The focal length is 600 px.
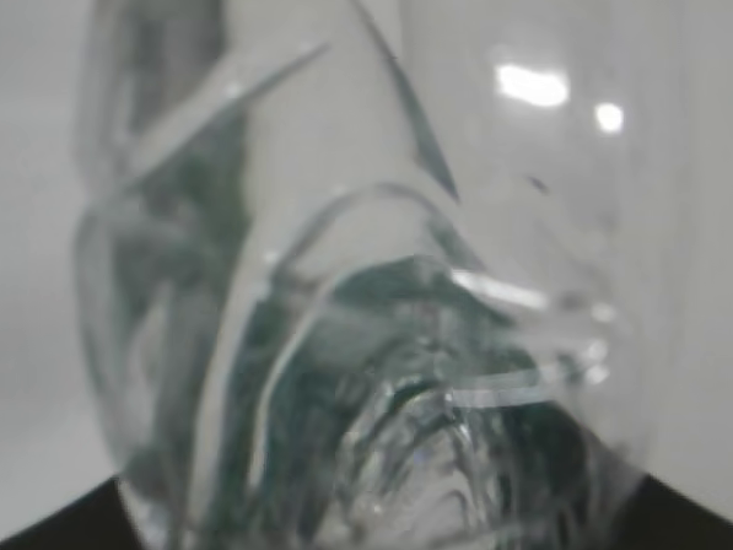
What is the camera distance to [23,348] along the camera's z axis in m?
0.302

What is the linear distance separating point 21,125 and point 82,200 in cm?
4.6

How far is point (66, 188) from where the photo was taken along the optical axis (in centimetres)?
31.4

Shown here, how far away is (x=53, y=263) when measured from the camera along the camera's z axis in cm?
31.2

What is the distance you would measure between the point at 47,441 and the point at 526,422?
298mm

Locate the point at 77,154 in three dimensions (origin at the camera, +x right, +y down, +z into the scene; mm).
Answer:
(-150, -63, 317)

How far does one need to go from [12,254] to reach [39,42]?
0.105 metres

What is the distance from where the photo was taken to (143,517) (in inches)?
2.78

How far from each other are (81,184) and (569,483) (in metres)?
0.308

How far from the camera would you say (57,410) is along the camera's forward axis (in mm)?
321

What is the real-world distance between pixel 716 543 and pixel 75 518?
68 millimetres

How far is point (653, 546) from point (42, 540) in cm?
6.2

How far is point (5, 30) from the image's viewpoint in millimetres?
283

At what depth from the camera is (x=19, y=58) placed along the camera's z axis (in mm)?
290

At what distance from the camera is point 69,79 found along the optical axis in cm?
31.1

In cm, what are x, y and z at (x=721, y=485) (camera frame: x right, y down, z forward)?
(21.6, 12.8, 37.0)

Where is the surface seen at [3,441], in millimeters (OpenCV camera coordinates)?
(-174, 79, 297)

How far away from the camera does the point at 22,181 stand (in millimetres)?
294
